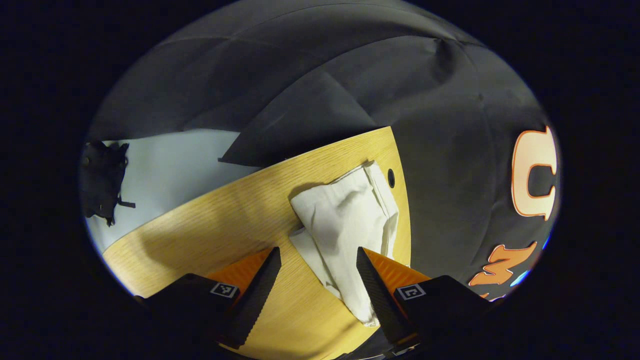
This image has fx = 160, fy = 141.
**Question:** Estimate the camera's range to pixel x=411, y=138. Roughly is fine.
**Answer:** 44 centimeters.

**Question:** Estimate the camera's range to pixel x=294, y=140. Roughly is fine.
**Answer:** 55 centimeters.

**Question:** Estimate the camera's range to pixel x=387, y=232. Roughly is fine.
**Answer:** 31 centimeters.

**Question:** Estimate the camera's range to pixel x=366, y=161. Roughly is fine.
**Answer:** 32 centimeters.

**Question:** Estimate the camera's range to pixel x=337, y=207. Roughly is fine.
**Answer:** 22 centimeters.

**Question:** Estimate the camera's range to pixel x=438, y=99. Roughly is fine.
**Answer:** 29 centimeters.

